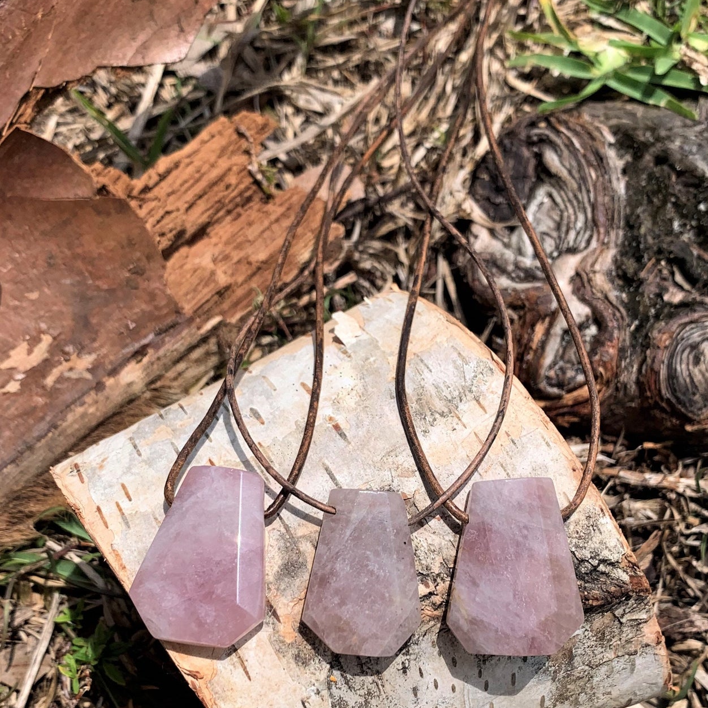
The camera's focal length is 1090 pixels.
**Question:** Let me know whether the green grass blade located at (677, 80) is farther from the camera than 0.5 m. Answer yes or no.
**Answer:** No

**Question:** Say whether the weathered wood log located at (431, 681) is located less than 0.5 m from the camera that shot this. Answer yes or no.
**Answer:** Yes

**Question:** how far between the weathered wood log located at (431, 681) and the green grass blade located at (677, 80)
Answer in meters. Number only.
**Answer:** 0.163

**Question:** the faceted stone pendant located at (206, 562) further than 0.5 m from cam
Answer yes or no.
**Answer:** No

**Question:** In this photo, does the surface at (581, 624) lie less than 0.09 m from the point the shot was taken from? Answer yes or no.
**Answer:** No

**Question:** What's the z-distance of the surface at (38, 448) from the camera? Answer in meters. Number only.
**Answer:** 0.240

